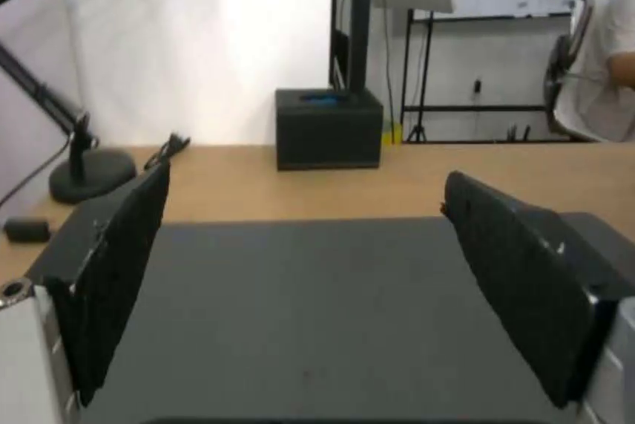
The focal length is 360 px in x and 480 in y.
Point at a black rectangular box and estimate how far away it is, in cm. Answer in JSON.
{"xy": [327, 128], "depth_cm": 68.0}
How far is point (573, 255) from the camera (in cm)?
8.3
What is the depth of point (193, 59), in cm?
77.1
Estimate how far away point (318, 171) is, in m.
0.706
